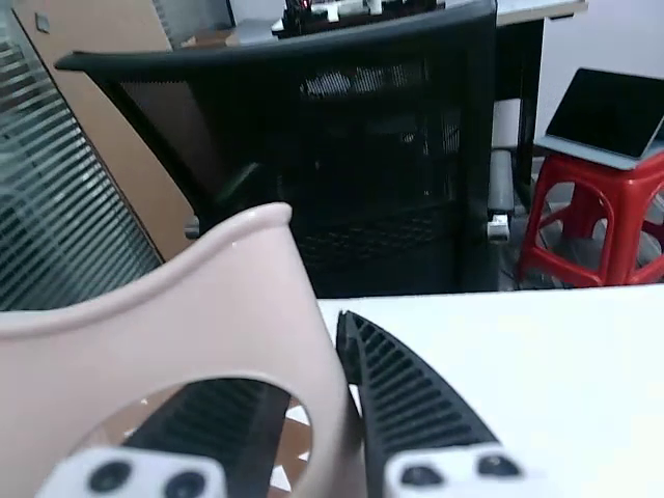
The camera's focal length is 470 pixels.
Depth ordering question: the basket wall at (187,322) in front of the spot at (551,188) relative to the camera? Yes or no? yes
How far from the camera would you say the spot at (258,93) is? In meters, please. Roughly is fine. about 0.46 meters
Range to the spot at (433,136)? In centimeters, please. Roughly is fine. about 51 centimeters
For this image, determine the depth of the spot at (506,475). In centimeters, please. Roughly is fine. about 7 centimeters
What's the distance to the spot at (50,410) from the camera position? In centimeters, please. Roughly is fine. about 11 centimeters
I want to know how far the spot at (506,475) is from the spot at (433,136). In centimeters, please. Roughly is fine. about 46 centimeters
